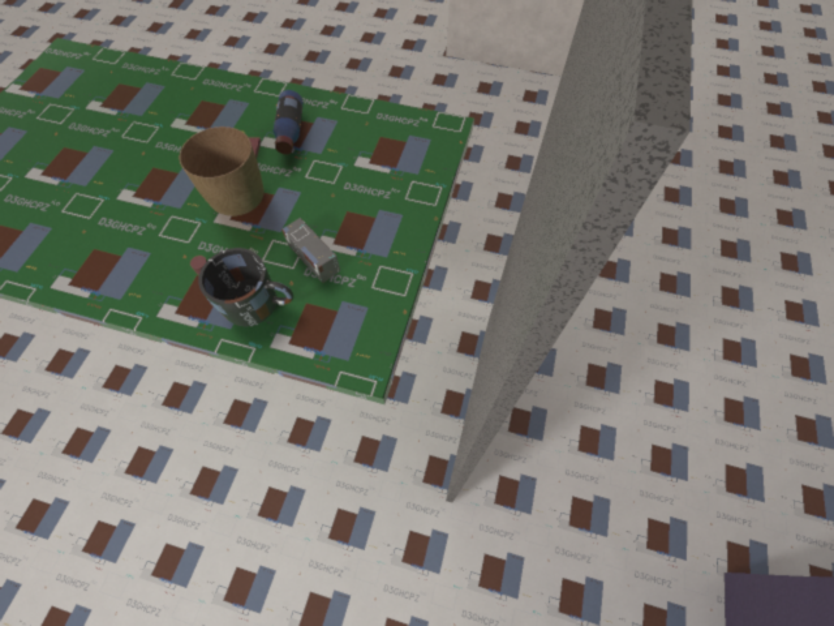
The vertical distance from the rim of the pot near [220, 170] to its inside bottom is 3 inches.
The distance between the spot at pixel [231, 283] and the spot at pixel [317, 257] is 5 inches.
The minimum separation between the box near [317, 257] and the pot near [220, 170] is 4 inches.
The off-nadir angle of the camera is 28 degrees.
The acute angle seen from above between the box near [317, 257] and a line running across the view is 49 degrees.
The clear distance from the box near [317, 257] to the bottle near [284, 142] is 7 inches.
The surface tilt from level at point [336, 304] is 0 degrees.
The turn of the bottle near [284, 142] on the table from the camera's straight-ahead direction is 1 degree.
